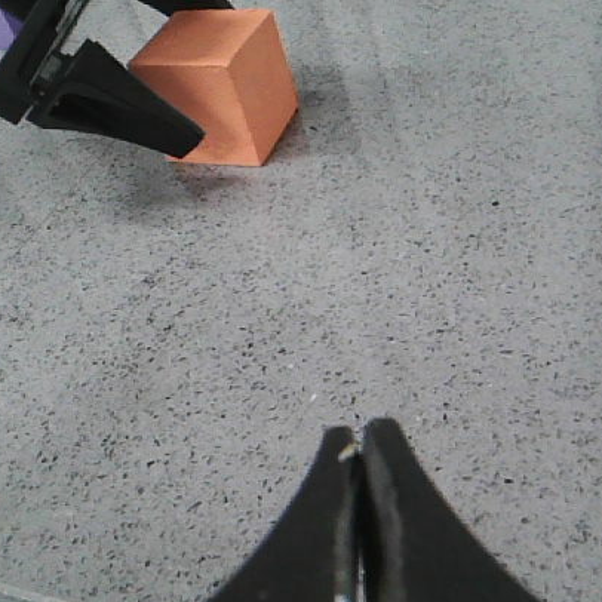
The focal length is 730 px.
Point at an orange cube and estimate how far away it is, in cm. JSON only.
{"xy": [217, 63], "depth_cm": 35.8}
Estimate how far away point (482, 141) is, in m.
0.38
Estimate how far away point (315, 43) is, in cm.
49.1
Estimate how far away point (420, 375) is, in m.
0.28
